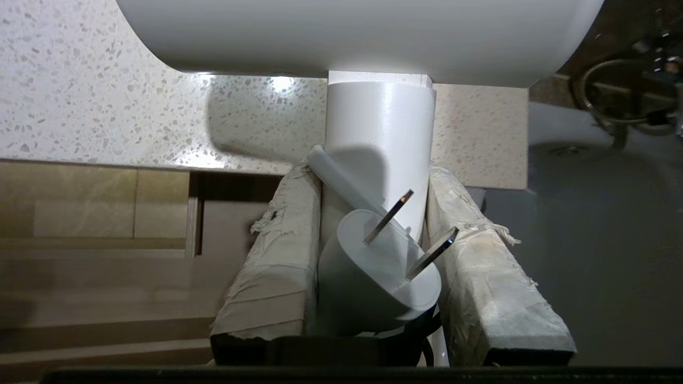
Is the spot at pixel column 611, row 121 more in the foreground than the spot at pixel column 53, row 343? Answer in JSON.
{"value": false}
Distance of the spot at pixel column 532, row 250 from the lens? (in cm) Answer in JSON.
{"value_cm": 123.5}
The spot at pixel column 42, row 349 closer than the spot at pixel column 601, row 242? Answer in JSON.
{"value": true}
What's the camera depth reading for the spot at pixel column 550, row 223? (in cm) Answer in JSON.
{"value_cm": 119.4}
